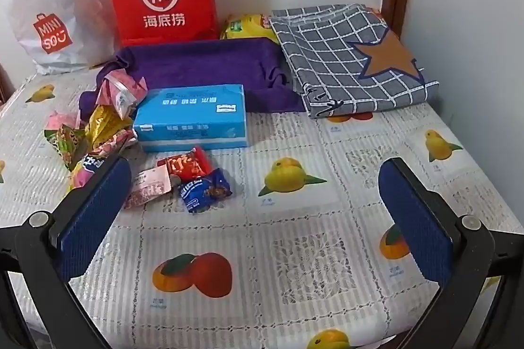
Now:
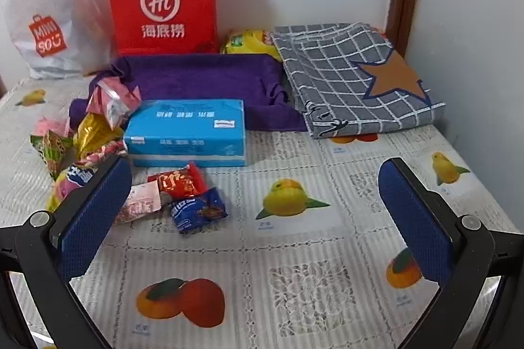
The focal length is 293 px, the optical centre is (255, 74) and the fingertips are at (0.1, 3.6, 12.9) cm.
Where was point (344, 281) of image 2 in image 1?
[340, 252]
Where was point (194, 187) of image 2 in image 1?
[200, 169]
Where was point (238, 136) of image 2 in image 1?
[240, 120]
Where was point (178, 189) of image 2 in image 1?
[186, 171]
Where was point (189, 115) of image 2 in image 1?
[193, 101]
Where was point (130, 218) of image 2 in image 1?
[143, 201]
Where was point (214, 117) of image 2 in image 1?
[217, 103]
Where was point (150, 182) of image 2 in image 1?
[159, 166]
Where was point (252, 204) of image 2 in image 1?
[254, 182]
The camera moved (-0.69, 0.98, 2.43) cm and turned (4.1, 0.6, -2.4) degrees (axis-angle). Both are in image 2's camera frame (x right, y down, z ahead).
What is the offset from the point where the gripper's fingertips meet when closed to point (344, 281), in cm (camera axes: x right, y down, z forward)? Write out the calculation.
Same point in image 1: (340, 252)
Lens distortion: too large to triangulate
Depth ≈ 22.2 cm
Right of the camera ≈ 8.7 cm
Down from the camera ≈ 20.2 cm
From the fingertips = (right, down, depth) - fingertips = (8.7, 20.2, 22.2) - (0.1, 3.6, 12.9) = (8.6, 16.6, 9.3) cm
Is that point where the fingertips would close? no
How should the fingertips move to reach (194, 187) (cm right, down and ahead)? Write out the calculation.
Same point in image 1: (200, 169)
Lens distortion: small
Without the rotation = (200, 169) rotated by (-4.1, -0.6, 2.4) degrees = (191, 190)
Shift in x = 191 - 194 = -3 px, too small to triangulate
Depth ≈ 31.8 cm
Right of the camera ≈ -7.2 cm
Down from the camera ≈ 13.2 cm
From the fingertips = (right, down, depth) - fingertips = (-7.2, 13.2, 31.8) - (0.1, 3.6, 12.9) = (-7.3, 9.6, 18.9) cm
Is that point where the fingertips would close? no
